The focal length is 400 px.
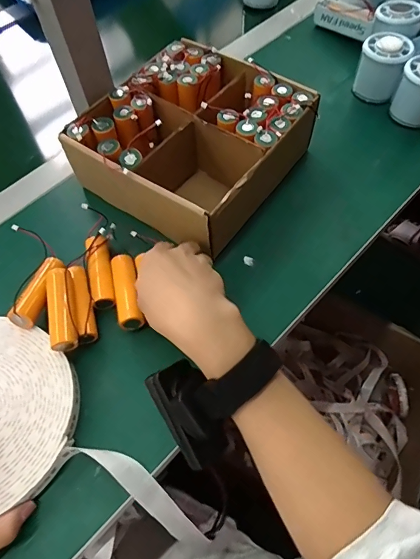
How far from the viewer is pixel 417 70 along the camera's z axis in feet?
1.450

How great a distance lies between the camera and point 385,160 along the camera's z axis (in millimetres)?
460

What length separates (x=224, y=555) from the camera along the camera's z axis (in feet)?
1.466

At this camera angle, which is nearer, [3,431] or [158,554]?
[3,431]

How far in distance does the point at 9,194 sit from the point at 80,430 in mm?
283

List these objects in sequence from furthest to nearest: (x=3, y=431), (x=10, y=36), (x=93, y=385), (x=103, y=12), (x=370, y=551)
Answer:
(x=10, y=36) → (x=103, y=12) → (x=93, y=385) → (x=3, y=431) → (x=370, y=551)

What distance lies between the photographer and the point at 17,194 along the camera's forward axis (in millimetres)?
457

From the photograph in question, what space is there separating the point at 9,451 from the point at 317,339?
709 mm

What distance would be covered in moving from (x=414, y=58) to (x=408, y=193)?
155mm

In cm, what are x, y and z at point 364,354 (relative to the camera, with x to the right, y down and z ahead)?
(32.3, 15.8, 83.6)

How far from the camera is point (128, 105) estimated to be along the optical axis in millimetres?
405

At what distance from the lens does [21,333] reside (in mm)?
344

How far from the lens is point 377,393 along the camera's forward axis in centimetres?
85.7

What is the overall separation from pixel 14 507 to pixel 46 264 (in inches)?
7.86

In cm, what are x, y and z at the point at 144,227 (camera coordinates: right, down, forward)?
(-6.9, -5.5, 42.5)

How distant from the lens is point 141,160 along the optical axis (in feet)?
1.205

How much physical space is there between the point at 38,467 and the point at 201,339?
0.159m

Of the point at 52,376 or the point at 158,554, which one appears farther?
the point at 158,554

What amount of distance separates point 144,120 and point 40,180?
0.157 meters

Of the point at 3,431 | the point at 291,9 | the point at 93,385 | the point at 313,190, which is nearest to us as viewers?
the point at 3,431

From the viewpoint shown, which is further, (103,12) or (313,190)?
(103,12)

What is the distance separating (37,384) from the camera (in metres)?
0.323

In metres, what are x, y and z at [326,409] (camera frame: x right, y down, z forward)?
(0.214, 0.239, 0.732)
